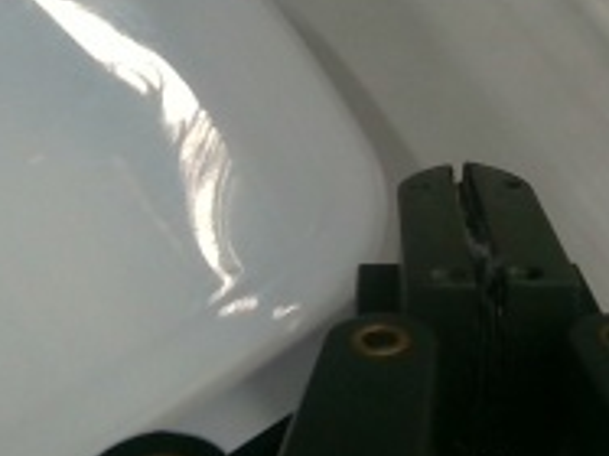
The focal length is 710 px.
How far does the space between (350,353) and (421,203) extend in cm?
4.0

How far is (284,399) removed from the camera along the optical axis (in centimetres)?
20.1

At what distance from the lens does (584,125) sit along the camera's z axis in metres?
0.231

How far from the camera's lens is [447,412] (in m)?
0.081

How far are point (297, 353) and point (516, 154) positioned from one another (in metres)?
0.094

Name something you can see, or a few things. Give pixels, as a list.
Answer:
- box (4, 219)

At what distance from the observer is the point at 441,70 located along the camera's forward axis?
0.229 metres

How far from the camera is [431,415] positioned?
0.204ft

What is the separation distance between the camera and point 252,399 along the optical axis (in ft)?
0.655

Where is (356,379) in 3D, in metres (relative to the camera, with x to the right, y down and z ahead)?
(0.005, 0.014, 0.068)

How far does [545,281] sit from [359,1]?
0.174 m

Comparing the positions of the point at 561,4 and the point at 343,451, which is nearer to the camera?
the point at 343,451

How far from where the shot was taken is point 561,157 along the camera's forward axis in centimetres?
22.6

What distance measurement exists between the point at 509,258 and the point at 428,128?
0.470 ft

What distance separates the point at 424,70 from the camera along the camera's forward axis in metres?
0.228

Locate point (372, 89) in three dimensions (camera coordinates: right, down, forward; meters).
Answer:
(0.022, -0.044, 0.222)
